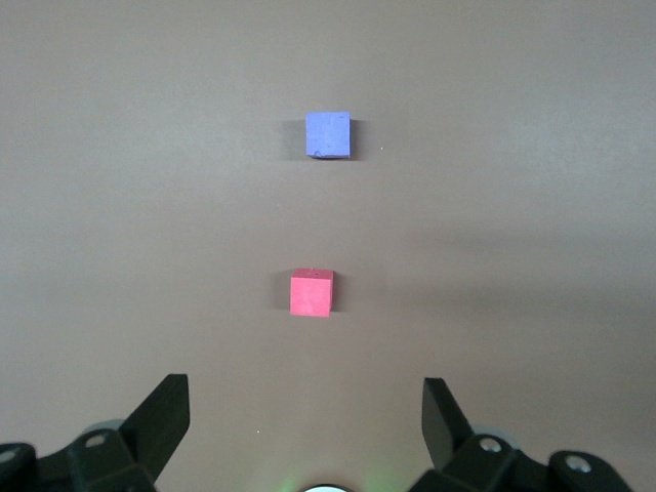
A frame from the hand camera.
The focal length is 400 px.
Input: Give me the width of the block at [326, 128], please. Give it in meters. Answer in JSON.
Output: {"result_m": 0.060}
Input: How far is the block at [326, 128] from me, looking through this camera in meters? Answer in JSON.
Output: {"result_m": 0.552}
